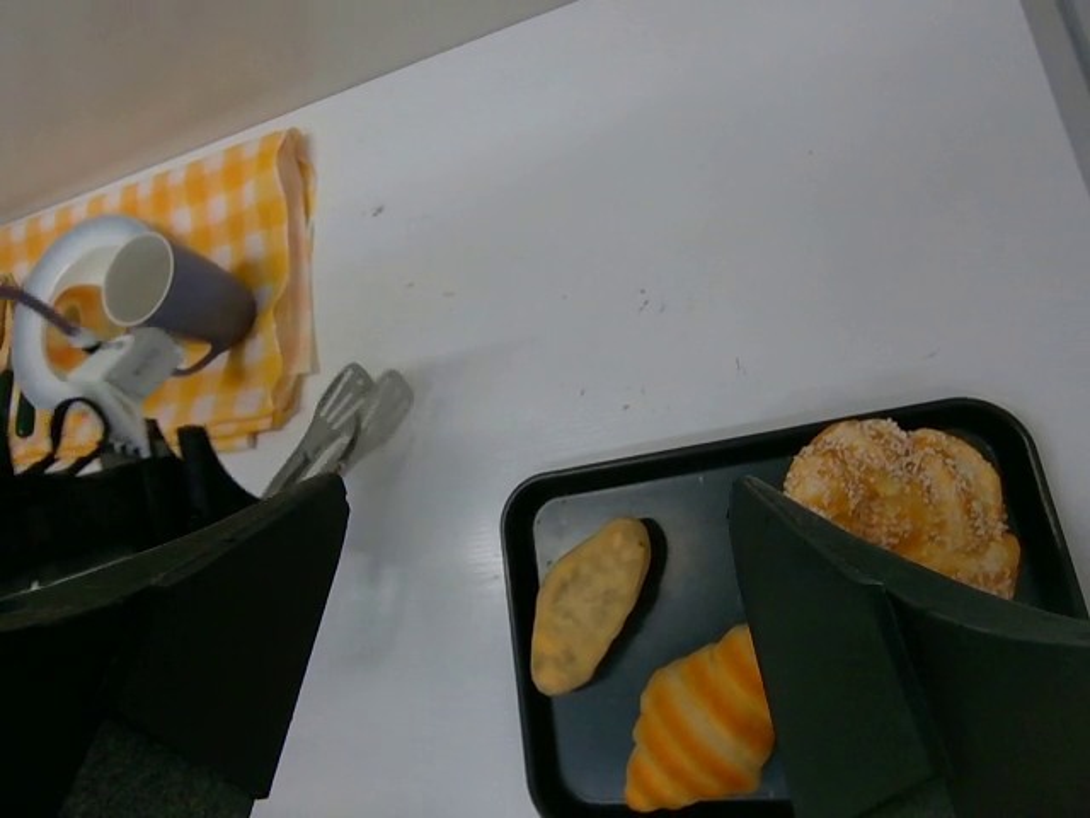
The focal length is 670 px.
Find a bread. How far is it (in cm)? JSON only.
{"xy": [588, 595], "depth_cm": 43.8}
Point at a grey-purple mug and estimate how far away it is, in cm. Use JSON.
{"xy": [160, 285], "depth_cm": 55.5}
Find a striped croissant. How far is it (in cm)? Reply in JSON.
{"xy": [702, 733], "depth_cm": 39.0}
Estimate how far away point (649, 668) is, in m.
0.45
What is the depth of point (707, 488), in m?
0.47
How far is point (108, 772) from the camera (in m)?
0.08
